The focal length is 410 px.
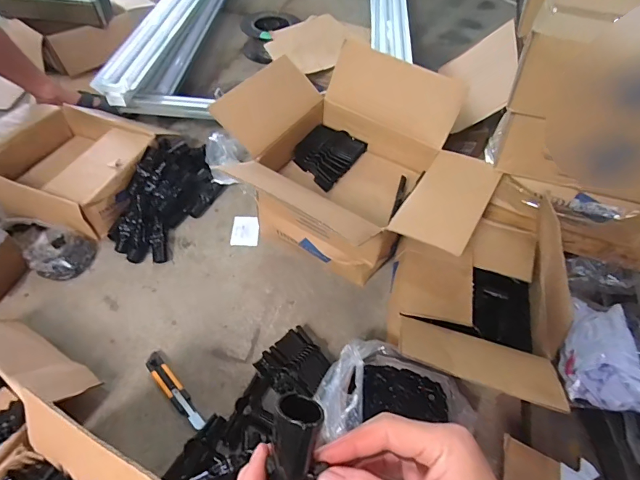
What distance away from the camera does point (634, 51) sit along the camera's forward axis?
2.180ft

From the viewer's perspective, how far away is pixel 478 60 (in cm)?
120.1

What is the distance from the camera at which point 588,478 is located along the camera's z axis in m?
0.691

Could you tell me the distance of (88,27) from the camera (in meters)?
1.389

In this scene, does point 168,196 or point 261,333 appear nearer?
point 261,333

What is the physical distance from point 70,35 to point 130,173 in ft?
2.418

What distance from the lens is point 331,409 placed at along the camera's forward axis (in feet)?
2.313

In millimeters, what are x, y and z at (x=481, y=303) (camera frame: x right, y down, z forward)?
(323, 127, 819)

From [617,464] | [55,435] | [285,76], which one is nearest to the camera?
[55,435]

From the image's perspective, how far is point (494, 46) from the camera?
3.774 ft

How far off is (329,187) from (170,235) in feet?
1.423

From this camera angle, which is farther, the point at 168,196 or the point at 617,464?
the point at 168,196

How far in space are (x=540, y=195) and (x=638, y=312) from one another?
0.271m

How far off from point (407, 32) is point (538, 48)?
30.62 inches

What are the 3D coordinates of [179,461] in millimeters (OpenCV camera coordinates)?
(-239, 377, 695)

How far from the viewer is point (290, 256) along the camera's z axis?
3.276ft

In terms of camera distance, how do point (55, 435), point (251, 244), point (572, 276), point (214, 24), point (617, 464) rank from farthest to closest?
point (214, 24) > point (251, 244) > point (572, 276) > point (617, 464) > point (55, 435)

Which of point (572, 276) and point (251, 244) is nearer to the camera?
point (572, 276)

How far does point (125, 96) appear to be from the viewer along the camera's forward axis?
110.4cm

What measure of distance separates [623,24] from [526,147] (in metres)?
0.237

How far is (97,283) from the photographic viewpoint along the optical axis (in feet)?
3.085

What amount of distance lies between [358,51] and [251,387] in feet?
2.363

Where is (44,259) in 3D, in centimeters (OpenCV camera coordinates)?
(-62.3, 4.5, 92.6)
